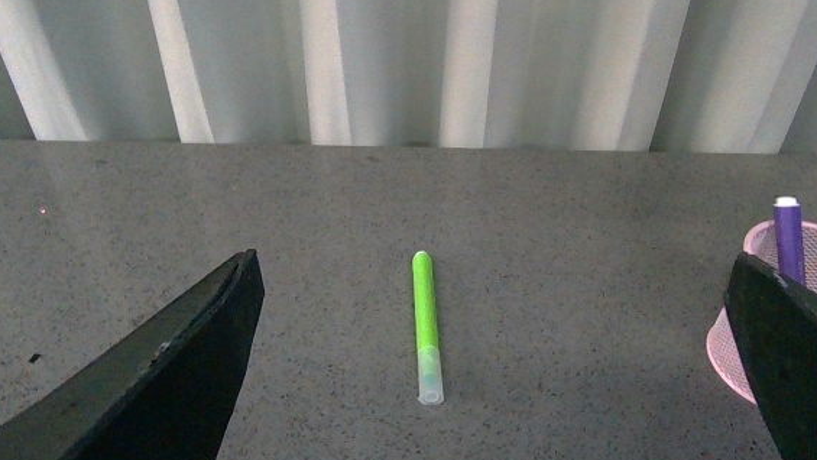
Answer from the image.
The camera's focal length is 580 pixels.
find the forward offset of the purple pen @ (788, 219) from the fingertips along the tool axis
I'd say 0.232 metres.

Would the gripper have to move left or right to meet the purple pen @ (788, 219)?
Going by the photo, right.

